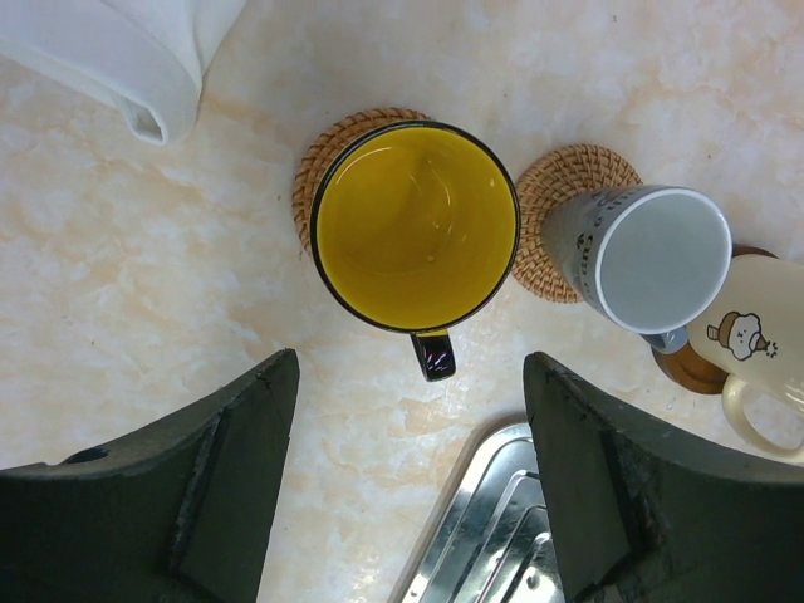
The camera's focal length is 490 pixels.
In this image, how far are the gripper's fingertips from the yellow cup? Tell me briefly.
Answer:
Something like 15.1 cm.
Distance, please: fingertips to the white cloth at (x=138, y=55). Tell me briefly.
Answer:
The fingertips are 19.1 cm from the white cloth.
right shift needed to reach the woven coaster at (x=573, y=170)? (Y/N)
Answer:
Y
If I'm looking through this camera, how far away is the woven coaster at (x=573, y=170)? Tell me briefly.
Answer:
Roughly 29.9 cm from the viewpoint.
